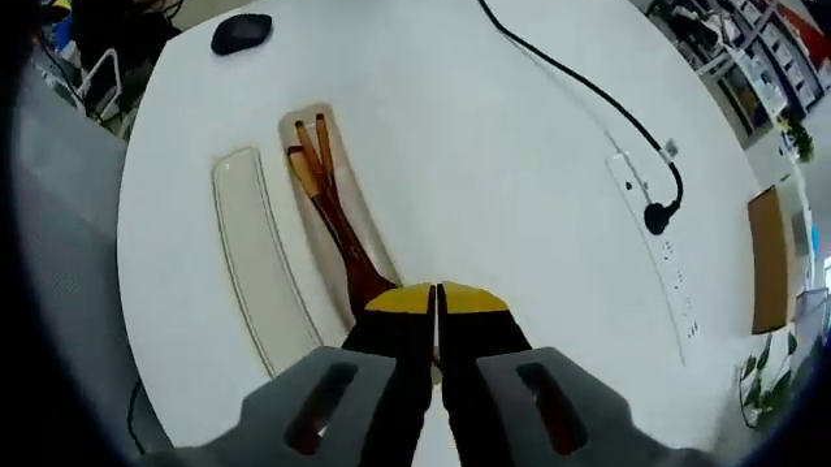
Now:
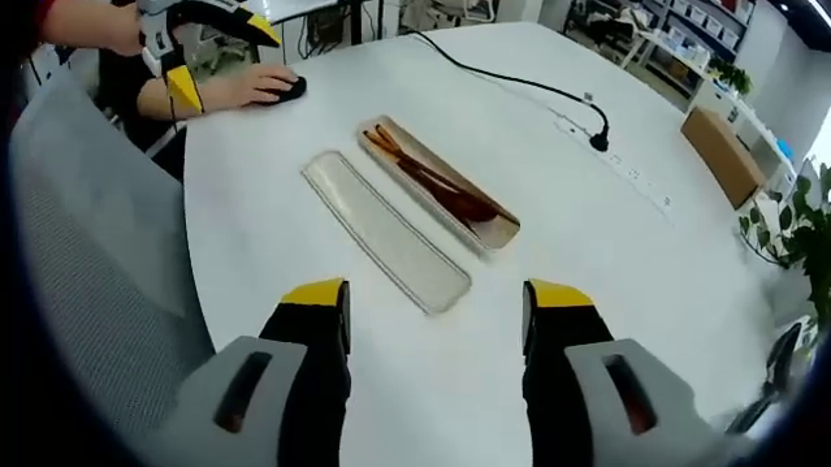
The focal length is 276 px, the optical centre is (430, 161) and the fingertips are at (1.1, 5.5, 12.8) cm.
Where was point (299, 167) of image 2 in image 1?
[212, 160]
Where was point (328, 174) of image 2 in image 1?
[233, 182]
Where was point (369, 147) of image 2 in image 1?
[292, 153]
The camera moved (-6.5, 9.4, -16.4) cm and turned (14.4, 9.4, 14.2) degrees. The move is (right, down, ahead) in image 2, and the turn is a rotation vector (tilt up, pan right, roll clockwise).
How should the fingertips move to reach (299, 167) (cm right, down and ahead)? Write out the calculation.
Match in image 1: (212, 160)
Lens distortion: too large to triangulate
Depth by eye ~ 32.2 cm
Right of the camera ~ -16.6 cm
Down from the camera ~ 0.7 cm
From the fingertips = (right, down, depth) - fingertips = (-16.6, 0.7, 32.2) - (1.1, 5.5, 12.8) = (-17.7, -4.8, 19.4) cm
Between the fingers? no
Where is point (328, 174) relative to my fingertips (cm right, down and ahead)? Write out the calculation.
Match in image 1: (233, 182)
Lens distortion: too large to triangulate
Depth by eye ~ 31.7 cm
Right of the camera ~ -12.3 cm
Down from the camera ~ 1.7 cm
From the fingertips = (right, down, depth) - fingertips = (-12.3, 1.7, 31.7) - (1.1, 5.5, 12.8) = (-13.4, -3.8, 18.9) cm
Between the fingers? no
